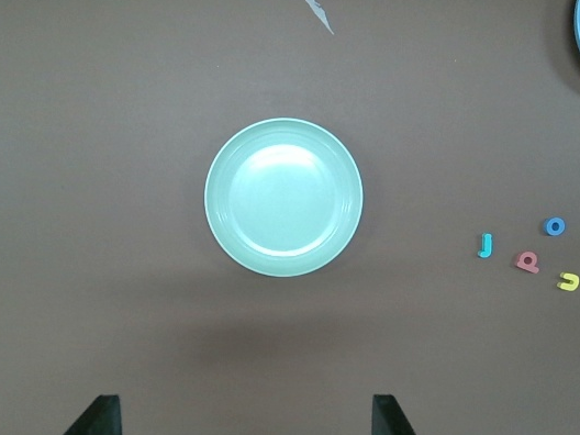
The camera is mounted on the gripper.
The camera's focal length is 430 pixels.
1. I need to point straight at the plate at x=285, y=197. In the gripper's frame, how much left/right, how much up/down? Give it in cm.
2.3 cm right, 8.7 cm up
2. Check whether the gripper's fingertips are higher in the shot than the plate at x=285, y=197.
no
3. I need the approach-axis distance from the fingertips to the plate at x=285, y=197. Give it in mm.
~397 mm
